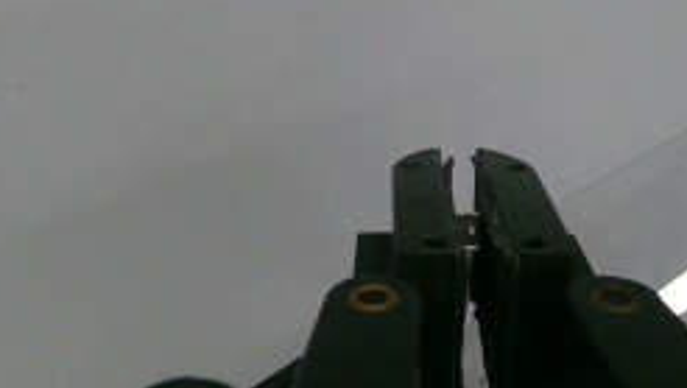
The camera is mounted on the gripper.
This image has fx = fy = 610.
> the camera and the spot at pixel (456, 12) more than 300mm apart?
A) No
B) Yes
A
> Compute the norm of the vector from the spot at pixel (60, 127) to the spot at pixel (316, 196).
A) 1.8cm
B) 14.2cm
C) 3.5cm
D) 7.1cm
D
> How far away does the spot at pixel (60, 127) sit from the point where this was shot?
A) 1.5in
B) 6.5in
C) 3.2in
B
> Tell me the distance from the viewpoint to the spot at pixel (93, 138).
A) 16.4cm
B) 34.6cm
A
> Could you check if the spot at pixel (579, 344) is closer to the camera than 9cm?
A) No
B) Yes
B
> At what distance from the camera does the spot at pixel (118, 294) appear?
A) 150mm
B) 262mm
A
